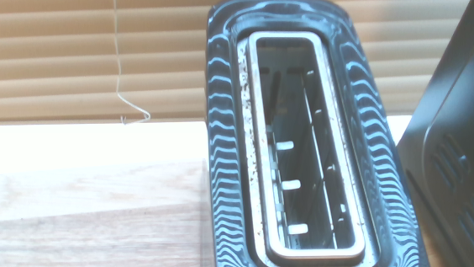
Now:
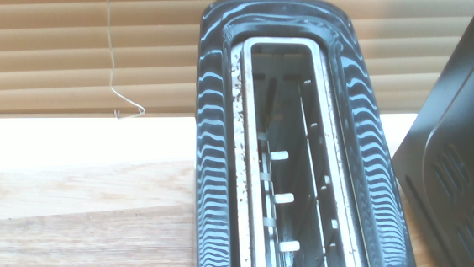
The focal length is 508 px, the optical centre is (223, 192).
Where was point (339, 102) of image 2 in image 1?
[341, 89]
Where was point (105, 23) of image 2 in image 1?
[112, 30]
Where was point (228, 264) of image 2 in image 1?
[242, 236]
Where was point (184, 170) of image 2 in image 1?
[190, 170]
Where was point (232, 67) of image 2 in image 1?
[238, 60]
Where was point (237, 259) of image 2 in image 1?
[251, 232]
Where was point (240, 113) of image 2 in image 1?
[248, 101]
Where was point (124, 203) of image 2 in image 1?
[133, 202]
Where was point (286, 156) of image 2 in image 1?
[291, 146]
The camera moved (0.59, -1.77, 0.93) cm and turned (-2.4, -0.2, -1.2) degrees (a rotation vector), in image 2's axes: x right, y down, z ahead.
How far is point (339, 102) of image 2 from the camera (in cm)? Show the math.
Same point in image 1: (341, 89)
Lens distortion: small
With the camera's turn undone = (341, 89) rotated by (2.4, 0.2, 1.2) degrees = (346, 69)
Shift in y = 69 - 102 = -33 px
Pixels from centre = 69 - 192 = -123 px
Depth = (focal length * move down - pixels from centre * move ahead) / shift = (508 * (-1.77) - (-123) * 0.93) / (-33) = (-899.16 - (-114.39)) / (-33) = -784.77 / (-33) = 23.8 cm
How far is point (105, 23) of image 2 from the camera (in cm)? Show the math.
Same point in image 1: (112, 30)
Lens distortion: small
With the camera's turn undone = (112, 30) rotated by (2.4, 0.2, 1.2) degrees = (116, 4)
Shift in y = 4 - 23 = -19 px
Pixels from centre = 4 - 192 = -188 px
Depth = (focal length * move down - pixels from centre * move ahead) / shift = (508 * (-1.77) - (-188) * 0.93) / (-19) = (-899.16 - (-174.84)) / (-19) = -724.32 / (-19) = 38.1 cm
